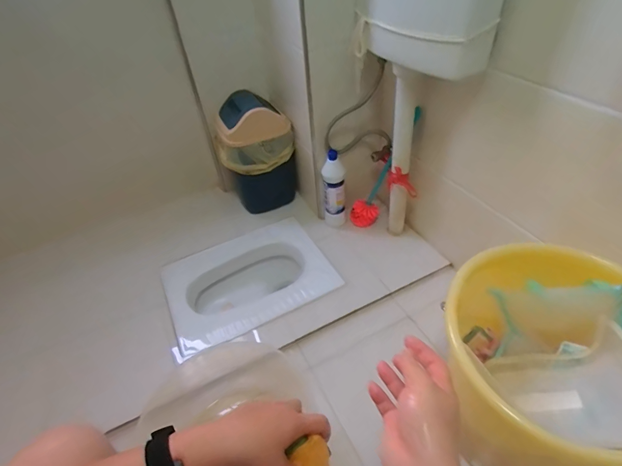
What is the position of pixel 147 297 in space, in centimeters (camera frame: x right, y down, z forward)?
(-45.1, 17.8, 102.3)

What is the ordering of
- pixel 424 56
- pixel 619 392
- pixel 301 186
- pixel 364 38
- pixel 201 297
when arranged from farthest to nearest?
pixel 301 186
pixel 201 297
pixel 424 56
pixel 364 38
pixel 619 392

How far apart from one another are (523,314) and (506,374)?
119mm

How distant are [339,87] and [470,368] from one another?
765mm

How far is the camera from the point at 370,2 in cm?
90.3

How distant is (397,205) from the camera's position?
1144 mm

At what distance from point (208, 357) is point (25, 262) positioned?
2.917ft

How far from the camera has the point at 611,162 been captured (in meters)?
0.656

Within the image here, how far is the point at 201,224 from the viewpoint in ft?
5.089

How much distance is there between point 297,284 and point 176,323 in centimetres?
36.8

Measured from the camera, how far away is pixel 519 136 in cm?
77.2

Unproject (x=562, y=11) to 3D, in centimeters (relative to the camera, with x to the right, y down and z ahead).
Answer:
(41.2, -36.3, 60.6)

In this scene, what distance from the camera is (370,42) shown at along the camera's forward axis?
3.052 feet

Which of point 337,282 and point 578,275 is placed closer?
point 578,275

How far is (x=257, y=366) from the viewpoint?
3.013ft

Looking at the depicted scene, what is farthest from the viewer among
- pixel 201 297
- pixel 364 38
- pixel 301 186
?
pixel 301 186

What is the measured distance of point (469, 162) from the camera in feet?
3.014

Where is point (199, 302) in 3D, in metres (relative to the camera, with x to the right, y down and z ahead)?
(-0.346, 0.218, 1.153)

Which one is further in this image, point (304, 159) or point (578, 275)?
point (304, 159)

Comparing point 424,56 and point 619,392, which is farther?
point 424,56

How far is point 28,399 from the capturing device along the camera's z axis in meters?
0.946

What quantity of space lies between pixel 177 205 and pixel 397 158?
0.905 meters

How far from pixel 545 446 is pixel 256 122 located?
995mm
